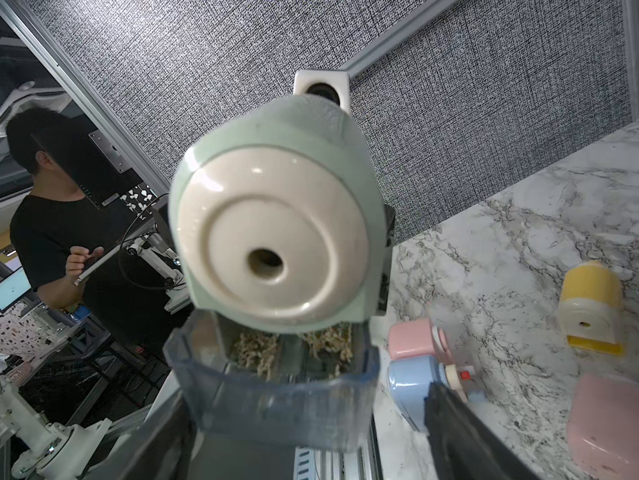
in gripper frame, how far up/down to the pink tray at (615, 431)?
Go 14.0 cm down.
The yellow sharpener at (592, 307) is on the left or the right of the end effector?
I'd say right.
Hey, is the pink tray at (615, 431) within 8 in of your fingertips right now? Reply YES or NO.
NO
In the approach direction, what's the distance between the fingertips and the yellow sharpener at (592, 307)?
Close to 17.4 cm.
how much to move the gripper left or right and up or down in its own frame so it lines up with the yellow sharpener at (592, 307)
Move 29.2 cm right and 10.0 cm down.
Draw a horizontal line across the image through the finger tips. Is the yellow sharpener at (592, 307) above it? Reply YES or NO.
YES.
